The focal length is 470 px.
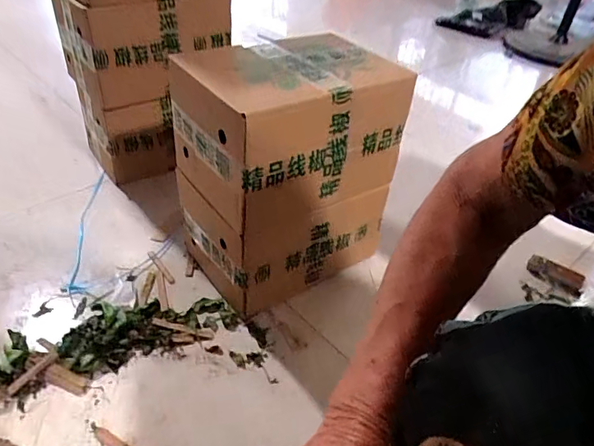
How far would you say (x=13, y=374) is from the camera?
0.617m

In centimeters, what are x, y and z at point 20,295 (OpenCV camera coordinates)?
(-42.3, 11.1, 71.7)

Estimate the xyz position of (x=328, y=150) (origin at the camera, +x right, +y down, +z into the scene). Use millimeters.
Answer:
(41, -94, 606)

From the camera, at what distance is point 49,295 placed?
0.719m

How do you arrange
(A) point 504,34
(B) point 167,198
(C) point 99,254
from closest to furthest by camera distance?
(C) point 99,254
(B) point 167,198
(A) point 504,34

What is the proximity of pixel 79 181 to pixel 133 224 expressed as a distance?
12.07 inches

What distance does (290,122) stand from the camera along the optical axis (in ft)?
1.857

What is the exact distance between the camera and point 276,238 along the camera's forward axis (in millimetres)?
657

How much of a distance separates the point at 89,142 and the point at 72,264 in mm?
369

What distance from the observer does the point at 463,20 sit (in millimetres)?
1557

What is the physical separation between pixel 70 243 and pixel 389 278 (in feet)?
2.015

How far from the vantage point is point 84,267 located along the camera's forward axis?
2.506 ft

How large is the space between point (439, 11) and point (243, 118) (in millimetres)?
1253

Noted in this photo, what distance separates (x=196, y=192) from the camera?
0.683 m

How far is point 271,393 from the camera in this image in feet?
2.122

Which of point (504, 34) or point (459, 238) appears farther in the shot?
point (504, 34)

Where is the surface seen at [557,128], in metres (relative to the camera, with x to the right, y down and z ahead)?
(0.165, -0.060, 0.296)

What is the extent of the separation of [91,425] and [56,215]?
0.397 meters

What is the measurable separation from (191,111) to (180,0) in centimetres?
20.7

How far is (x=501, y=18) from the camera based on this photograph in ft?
5.636

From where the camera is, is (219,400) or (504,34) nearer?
(219,400)

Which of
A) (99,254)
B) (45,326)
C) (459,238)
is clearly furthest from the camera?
(99,254)

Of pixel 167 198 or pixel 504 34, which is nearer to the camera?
pixel 167 198
